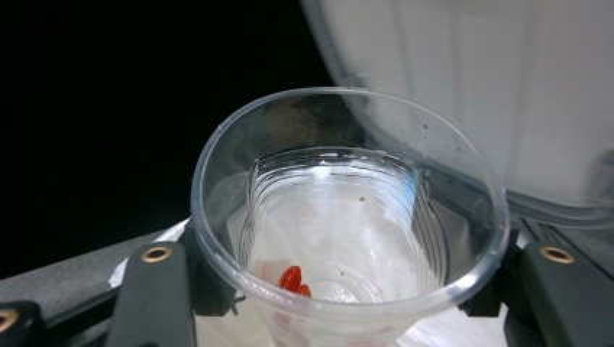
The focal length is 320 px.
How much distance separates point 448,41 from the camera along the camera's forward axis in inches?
6.21

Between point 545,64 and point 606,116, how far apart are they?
0.098 ft

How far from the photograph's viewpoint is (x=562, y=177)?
0.152 metres

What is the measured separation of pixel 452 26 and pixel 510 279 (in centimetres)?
12.7

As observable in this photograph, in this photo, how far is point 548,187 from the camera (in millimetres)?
162

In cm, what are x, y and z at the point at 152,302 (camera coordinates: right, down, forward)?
(-2.7, 2.3, 5.5)

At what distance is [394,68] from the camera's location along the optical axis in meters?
0.200

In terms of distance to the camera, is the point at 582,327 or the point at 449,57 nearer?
the point at 582,327

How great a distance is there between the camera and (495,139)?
0.171 metres

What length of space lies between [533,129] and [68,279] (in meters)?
1.521

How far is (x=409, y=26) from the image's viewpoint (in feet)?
0.563

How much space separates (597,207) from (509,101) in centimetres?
6.4

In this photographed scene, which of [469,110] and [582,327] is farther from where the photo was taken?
[469,110]

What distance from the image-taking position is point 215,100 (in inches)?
26.40

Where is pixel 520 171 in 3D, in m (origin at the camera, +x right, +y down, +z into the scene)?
(0.117, -0.001, 0.171)

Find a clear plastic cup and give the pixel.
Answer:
[348,217]

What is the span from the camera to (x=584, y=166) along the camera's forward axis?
5.49 inches

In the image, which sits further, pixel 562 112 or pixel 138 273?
pixel 562 112
